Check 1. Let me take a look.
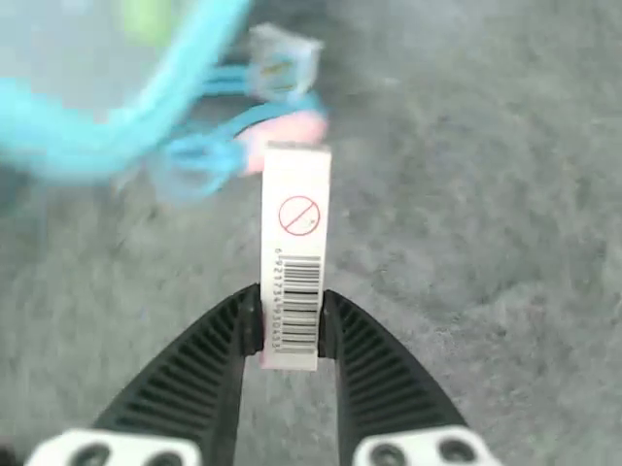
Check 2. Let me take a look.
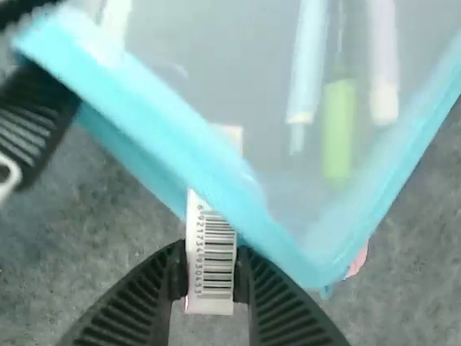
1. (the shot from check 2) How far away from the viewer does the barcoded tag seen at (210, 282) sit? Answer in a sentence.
That's 127 mm.
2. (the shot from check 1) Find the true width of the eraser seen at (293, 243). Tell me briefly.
18 mm
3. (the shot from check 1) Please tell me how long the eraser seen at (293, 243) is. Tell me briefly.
Around 65 mm, longest side.
